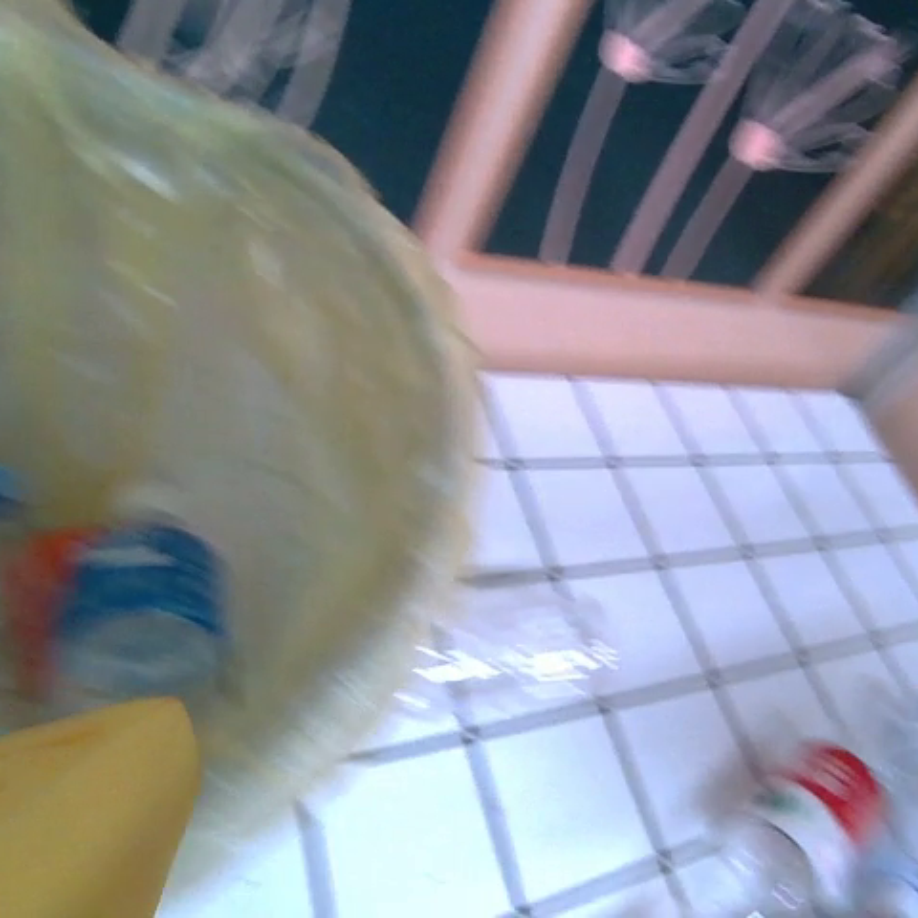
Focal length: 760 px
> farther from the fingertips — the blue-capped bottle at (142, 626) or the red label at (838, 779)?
the red label
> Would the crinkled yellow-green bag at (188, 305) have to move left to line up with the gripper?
no
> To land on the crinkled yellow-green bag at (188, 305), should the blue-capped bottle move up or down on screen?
up
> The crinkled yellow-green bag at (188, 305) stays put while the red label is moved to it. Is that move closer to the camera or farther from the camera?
closer
